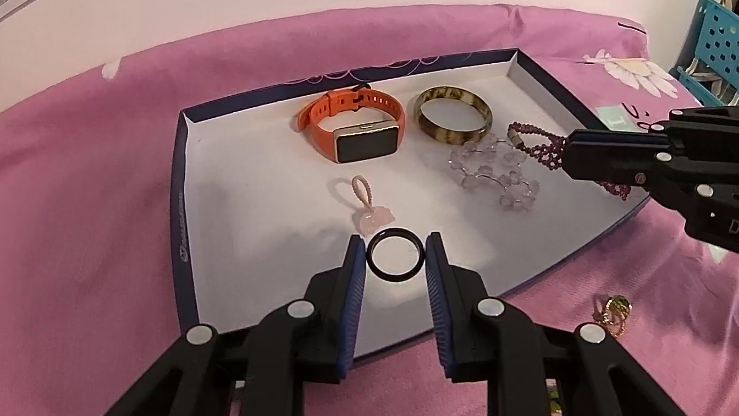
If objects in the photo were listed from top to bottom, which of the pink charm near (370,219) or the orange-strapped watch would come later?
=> the pink charm
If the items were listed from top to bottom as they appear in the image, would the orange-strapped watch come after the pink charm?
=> no
